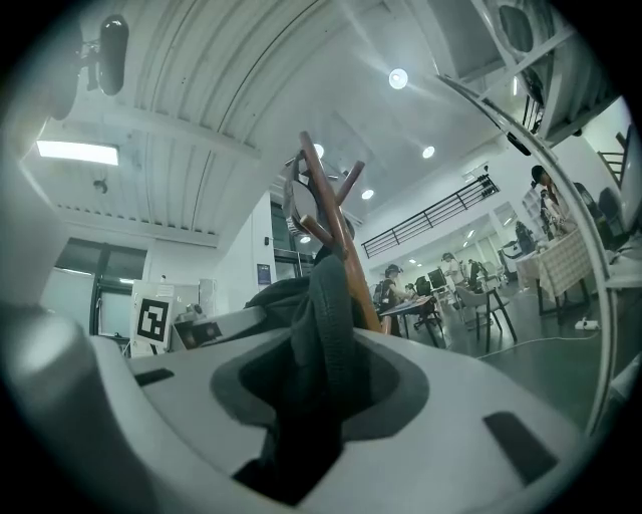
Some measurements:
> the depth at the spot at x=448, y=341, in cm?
The z-distance from the camera to the spot at x=448, y=341 is 165.0 centimeters.
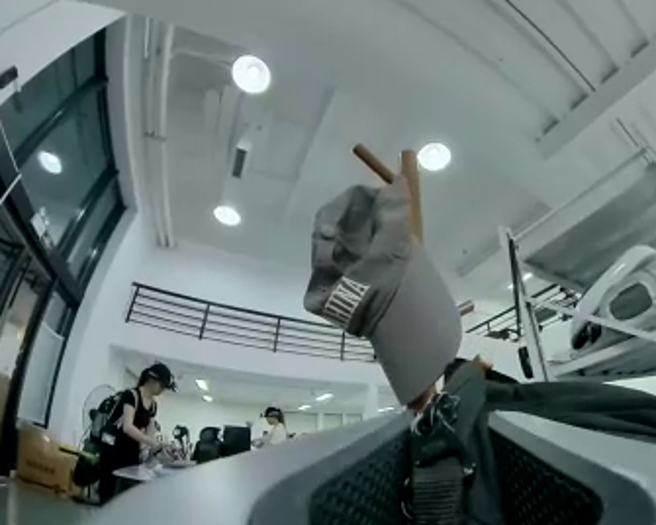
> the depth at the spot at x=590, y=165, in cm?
The z-distance from the camera to the spot at x=590, y=165 is 149.8 centimeters.
